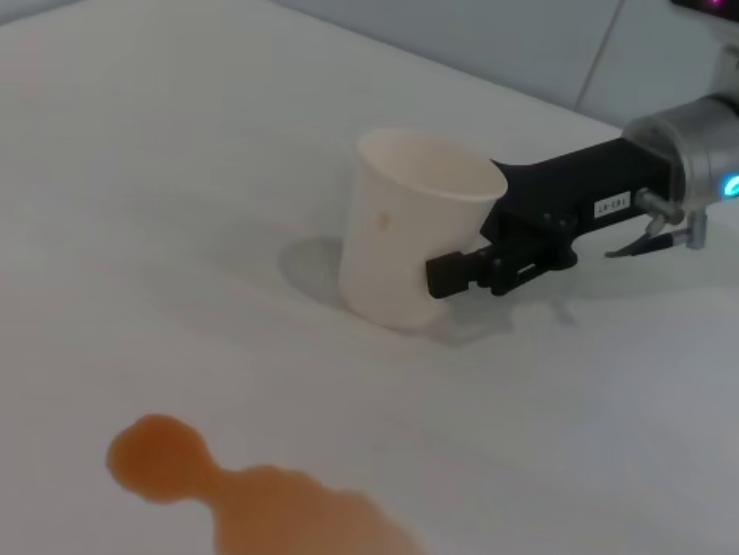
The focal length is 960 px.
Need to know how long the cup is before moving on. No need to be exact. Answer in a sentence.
Taking its longest dimension, the cup measures about 10 cm.
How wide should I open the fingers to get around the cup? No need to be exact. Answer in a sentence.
The width across the cup works out to 6 cm.
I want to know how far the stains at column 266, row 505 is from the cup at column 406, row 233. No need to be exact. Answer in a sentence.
The distance separating the stains and the cup is roughly 15 cm.
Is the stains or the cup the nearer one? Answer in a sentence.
Between the stains and the cup, the one closer to the camera is the stains.
